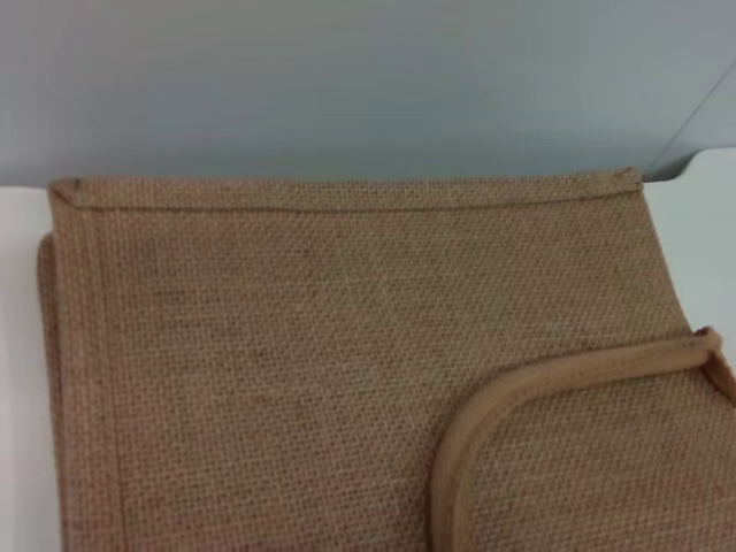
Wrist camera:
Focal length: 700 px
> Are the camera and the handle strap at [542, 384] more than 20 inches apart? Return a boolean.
False
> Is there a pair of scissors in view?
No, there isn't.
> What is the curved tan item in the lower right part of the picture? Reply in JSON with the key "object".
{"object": "bag handle"}
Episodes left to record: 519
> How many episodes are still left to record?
519 episodes
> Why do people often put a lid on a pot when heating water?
A lid traps heat and steam, so the water boils faster.
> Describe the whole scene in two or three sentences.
A brown, coarsely woven bag that looks like burlap or jute lies on a white surface, with a curved tan handle across its lower right part. Behind it is a plain, pale grey-blue surface.
